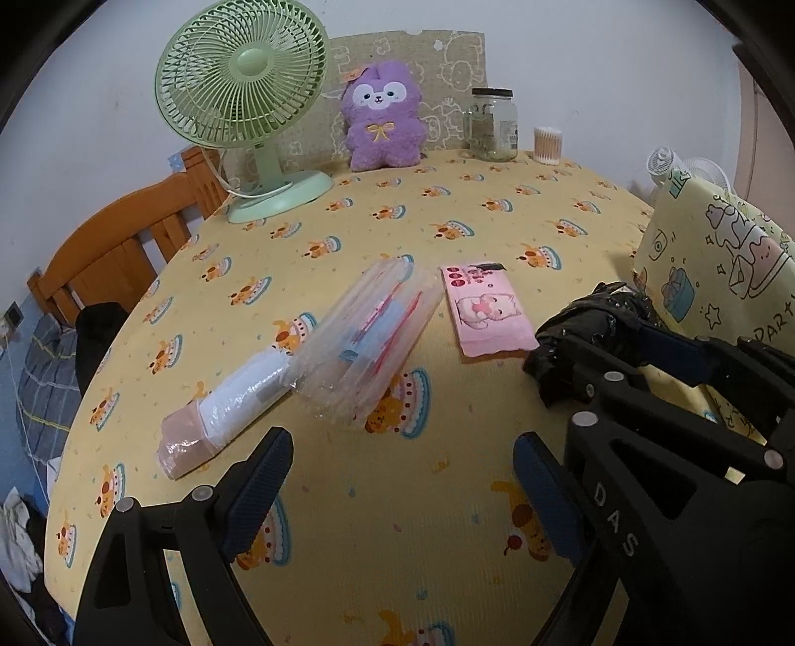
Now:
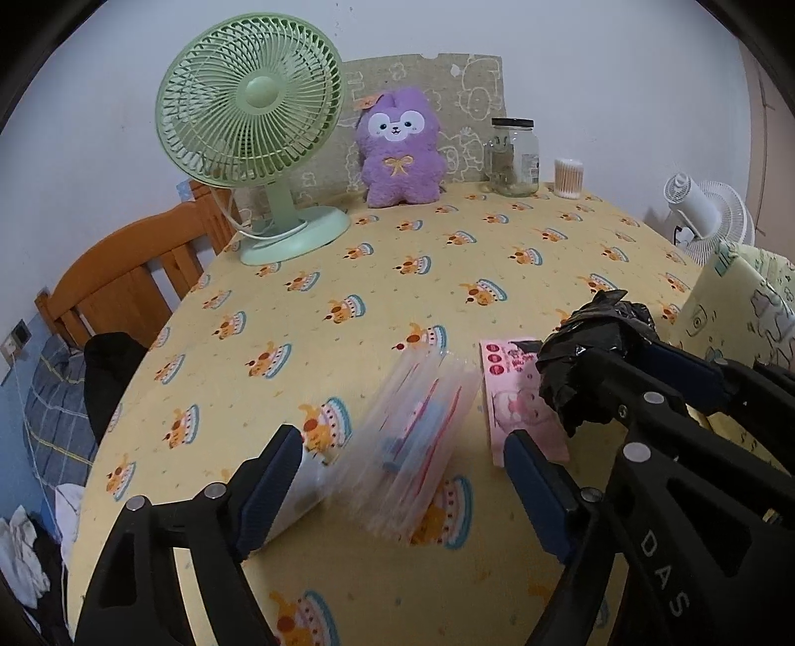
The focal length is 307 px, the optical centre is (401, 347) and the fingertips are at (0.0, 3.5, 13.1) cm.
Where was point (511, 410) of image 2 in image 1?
[475, 310]
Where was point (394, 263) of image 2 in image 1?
[370, 211]
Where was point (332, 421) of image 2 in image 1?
[302, 331]
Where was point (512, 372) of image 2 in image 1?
[473, 284]
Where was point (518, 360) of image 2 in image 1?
[478, 275]
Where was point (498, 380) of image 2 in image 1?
[460, 290]
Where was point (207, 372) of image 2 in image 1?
[192, 307]
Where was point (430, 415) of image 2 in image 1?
[391, 311]
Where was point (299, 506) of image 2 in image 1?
[262, 396]
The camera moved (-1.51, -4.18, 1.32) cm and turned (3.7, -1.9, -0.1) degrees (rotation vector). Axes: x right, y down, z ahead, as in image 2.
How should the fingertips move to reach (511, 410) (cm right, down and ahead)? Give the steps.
In image 1: (475, 310)
Lens distortion: small
Corrected for the turn = (475, 310) rotated by (-3.7, 1.9, 0.1) degrees = (485, 330)
Disparity in y = 330 − 410 = -80 px
Pixels from centre = 330 − 347 = -17 px
Depth = (focal length × move down − pixels from centre × move ahead) ÷ disparity = (307 × (-4.18) − (-17) × 1.32) ÷ (-80) = (-1283.26 − (-22.44)) ÷ (-80) = -1260.82 ÷ (-80) = 15.8 cm
Right of the camera ≈ 6.0 cm
Down from the camera ≈ 3.4 cm
Offset = (right, down, depth) − fingertips = (6.0, 3.4, 15.8) − (0.0, 3.5, 13.1) = (6.0, -0.1, 2.7) cm
If I closed now, would that point be between the fingertips? no
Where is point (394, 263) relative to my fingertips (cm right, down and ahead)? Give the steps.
In image 1: (370, 211)
Lens distortion: too large to triangulate
Depth by eye ≈ 30.7 cm
Right of the camera ≈ -0.7 cm
Down from the camera ≈ -8.6 cm
Offset = (right, down, depth) − fingertips = (-0.7, -8.6, 30.7) − (0.0, 3.5, 13.1) = (-0.7, -12.1, 17.6) cm
If I closed now, would that point be between the fingertips? no
